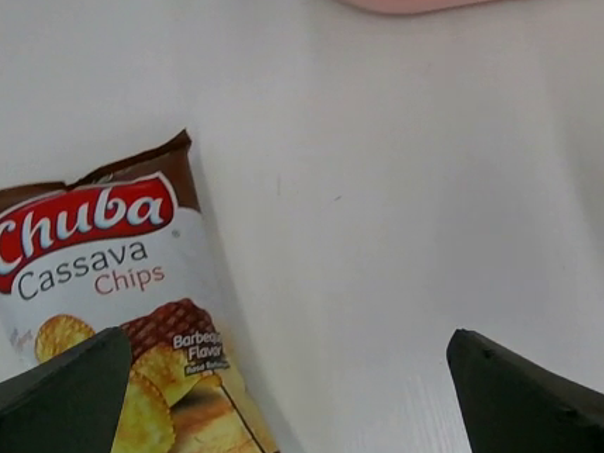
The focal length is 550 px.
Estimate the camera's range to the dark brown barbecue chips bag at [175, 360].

Around 31.9 cm.

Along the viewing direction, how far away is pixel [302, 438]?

Around 37.2 cm.

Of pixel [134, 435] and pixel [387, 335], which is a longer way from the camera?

Pixel [387, 335].

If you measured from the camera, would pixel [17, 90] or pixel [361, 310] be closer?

Pixel [361, 310].

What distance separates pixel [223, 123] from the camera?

Around 44.9 cm.

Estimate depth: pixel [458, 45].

Around 45.3 cm.

